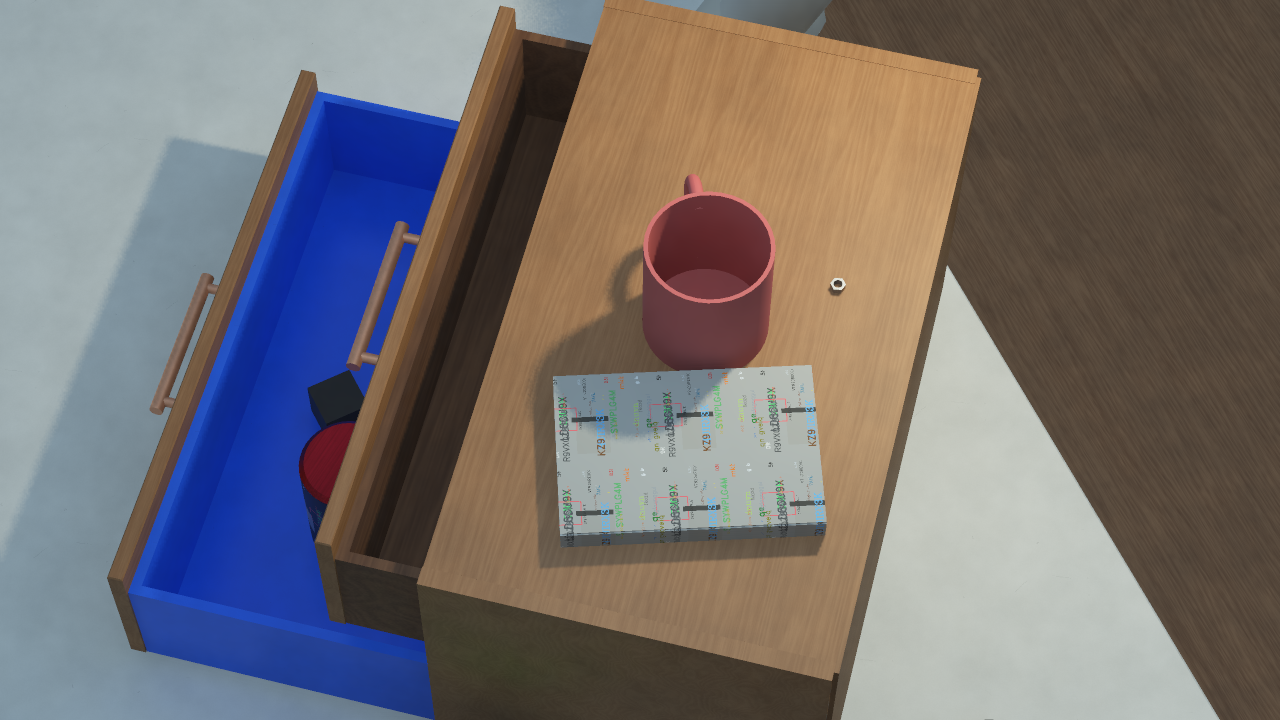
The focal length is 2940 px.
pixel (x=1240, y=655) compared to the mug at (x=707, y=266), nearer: mug at (x=707, y=266)
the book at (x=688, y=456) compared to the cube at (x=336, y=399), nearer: book
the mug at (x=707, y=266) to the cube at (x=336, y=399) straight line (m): 0.38
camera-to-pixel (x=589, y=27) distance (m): 2.57
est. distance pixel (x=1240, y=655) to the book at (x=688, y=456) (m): 1.27
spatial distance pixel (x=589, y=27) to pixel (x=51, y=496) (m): 0.63
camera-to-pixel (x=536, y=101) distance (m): 2.31
